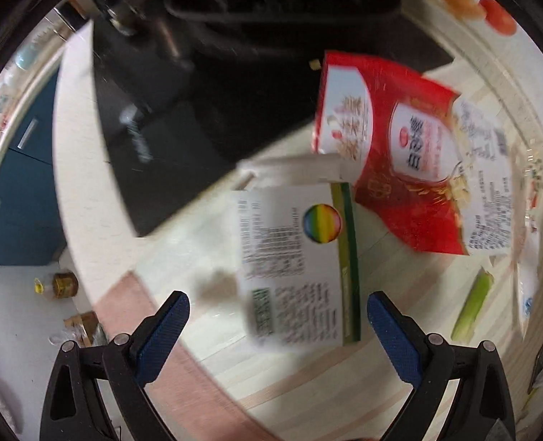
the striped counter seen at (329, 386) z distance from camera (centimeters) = 12
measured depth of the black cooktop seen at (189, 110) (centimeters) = 15
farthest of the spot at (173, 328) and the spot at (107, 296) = spot at (107, 296)
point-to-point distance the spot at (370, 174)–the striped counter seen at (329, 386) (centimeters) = 15
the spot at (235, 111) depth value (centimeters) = 15
